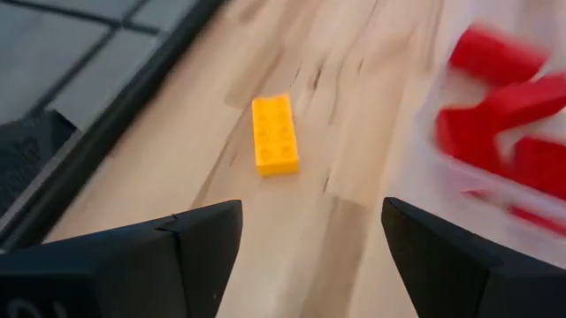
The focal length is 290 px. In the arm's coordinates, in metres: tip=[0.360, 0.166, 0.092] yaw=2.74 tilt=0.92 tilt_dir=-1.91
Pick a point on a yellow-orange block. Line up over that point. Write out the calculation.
Yellow-orange block: at (274, 128)
Spot straight below the gripper: (313, 267)
Offset right in the image ≈ -0.026 m
Offset up in the image ≈ 0.101 m
Image right, in the arm's axes = (cos(yaw), sin(yaw)) = (cos(2.74), sin(2.74)) = (-0.920, 0.391)
Image up, in the arm's axes = (-sin(yaw), cos(yaw)) = (-0.391, -0.920)
Move = offset right × image right + offset up × image up = -0.026 × (-0.920, 0.391) + 0.101 × (-0.391, -0.920) = (-0.016, -0.103) m
Target = tip + move = (0.360, 0.166) + (-0.016, -0.103) = (0.344, 0.063) m
Length of the move = √((-0.016)² + (-0.103)²) = 0.104 m
Already lined up (within 0.02 m)? 0.104 ≥ 0.02, so no
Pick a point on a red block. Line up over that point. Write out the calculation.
Red block: at (500, 60)
Spot straight below the gripper: (313, 267)
Offset right in the image ≈ 0.163 m
Offset up in the image ≈ 0.156 m
Image right, in the arm's axes = (cos(yaw), sin(yaw)) = (cos(2.74), sin(2.74)) = (-0.920, 0.391)
Image up, in the arm's axes = (-sin(yaw), cos(yaw)) = (-0.391, -0.920)
Move = offset right × image right + offset up × image up = 0.163 × (-0.920, 0.391) + 0.156 × (-0.391, -0.920) = (-0.211, -0.080) m
Target = tip + move = (0.360, 0.166) + (-0.211, -0.080) = (0.149, 0.086) m
Length of the move = √((-0.211)² + (-0.080)²) = 0.226 m
Already lined up (within 0.02 m)? 0.226 ≥ 0.02, so no
